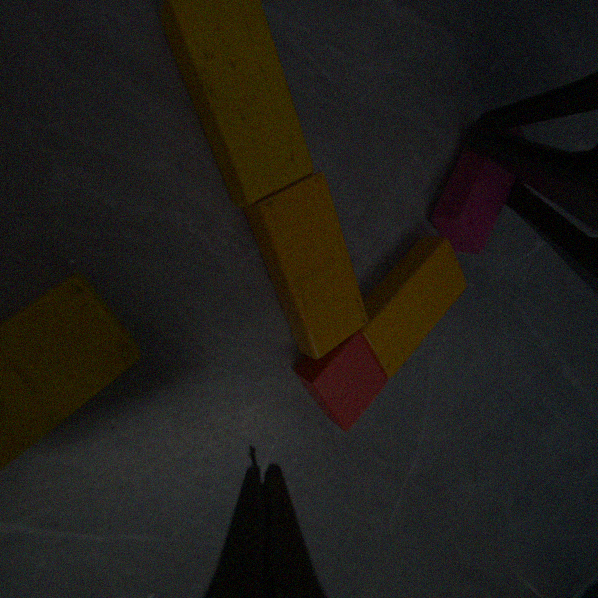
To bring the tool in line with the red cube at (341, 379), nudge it right.
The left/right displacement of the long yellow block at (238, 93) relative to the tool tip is 9 mm left.
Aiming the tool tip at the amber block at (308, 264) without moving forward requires 15 mm right and 41 mm up.
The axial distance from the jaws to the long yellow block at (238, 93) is 59 mm.
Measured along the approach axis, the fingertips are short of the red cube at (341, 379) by 47 mm.
